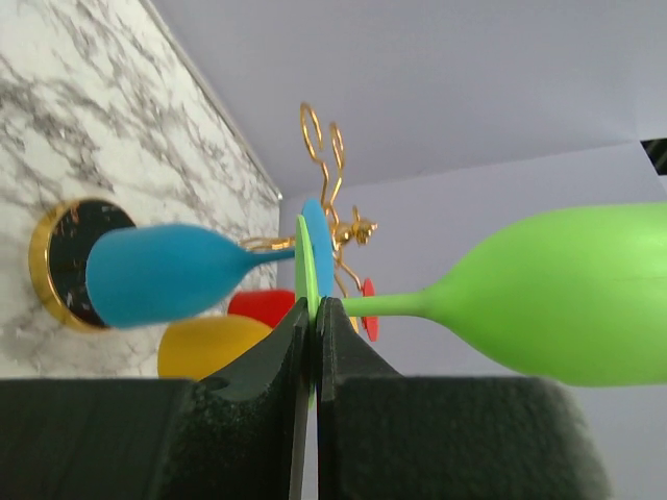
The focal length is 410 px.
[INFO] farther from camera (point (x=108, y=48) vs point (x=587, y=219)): point (x=108, y=48)
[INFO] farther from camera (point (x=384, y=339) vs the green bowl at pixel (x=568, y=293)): point (x=384, y=339)
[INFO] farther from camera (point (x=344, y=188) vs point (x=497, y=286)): point (x=344, y=188)
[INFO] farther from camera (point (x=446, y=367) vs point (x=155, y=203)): point (x=446, y=367)
